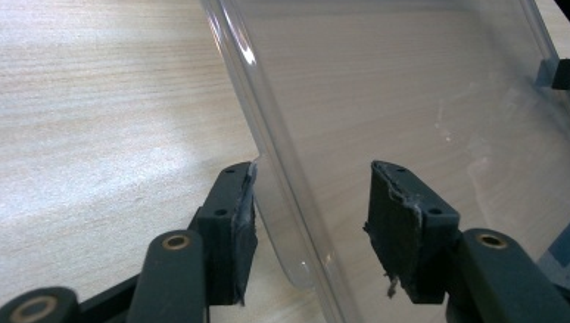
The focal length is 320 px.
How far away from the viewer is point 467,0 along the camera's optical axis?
304 mm

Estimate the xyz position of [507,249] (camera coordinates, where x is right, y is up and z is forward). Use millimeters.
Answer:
(44, -17, 62)

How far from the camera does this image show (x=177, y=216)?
4.19 inches

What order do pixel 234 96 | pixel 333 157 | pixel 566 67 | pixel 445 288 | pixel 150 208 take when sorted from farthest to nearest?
pixel 566 67
pixel 333 157
pixel 234 96
pixel 150 208
pixel 445 288

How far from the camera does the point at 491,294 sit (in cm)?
5.2

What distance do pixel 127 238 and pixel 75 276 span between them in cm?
1.6

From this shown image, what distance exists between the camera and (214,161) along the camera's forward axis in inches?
4.73

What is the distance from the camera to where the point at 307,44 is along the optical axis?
0.563 ft

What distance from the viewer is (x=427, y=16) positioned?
0.834ft

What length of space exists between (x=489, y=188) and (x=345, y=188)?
0.419ft

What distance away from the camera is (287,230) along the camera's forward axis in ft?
0.374

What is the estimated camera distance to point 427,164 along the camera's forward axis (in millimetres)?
189

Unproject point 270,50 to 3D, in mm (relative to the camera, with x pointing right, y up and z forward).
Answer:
(-7, 54, 155)

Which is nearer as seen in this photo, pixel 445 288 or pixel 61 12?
pixel 445 288

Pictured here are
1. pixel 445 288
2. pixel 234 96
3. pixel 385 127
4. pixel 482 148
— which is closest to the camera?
pixel 445 288

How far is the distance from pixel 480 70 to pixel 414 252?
0.833 ft

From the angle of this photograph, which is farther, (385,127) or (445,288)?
(385,127)

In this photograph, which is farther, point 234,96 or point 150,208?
point 234,96

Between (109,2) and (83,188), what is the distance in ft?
0.251

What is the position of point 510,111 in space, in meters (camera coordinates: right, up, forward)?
(0.189, 0.042, 0.265)

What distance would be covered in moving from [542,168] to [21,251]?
1.082 feet

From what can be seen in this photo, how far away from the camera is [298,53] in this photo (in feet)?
0.545

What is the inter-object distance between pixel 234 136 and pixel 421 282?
85mm
